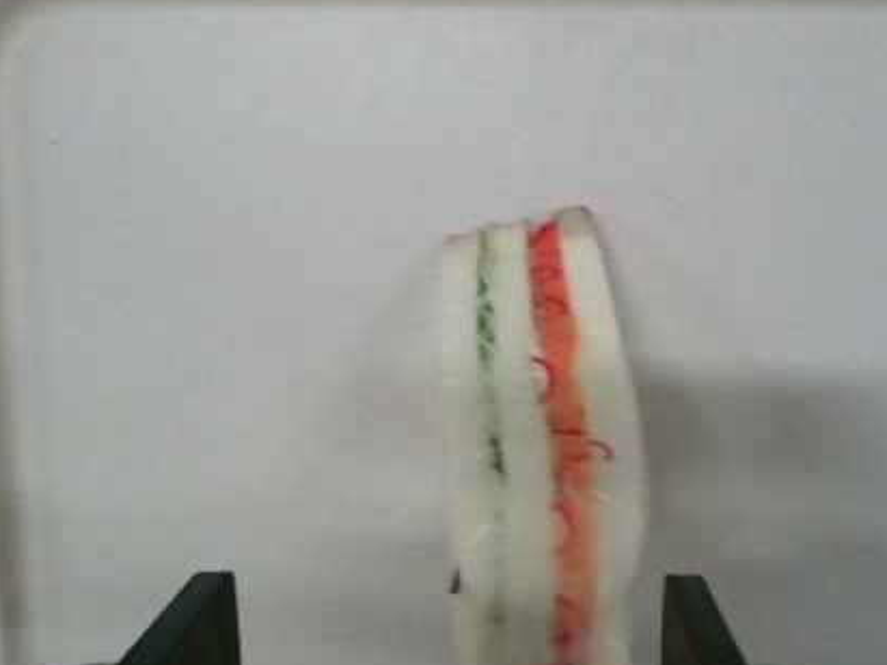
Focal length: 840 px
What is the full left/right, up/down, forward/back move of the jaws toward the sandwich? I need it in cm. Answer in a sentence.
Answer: The three-part move needed to put the fingertips on the sandwich is 1.9 cm right, 0.5 cm up and 4.3 cm forward.
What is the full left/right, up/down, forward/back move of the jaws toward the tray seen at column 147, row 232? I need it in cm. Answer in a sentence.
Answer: The three-part move needed to put the fingertips on the tray is 10.8 cm left, 6.5 cm up and 12.2 cm forward.
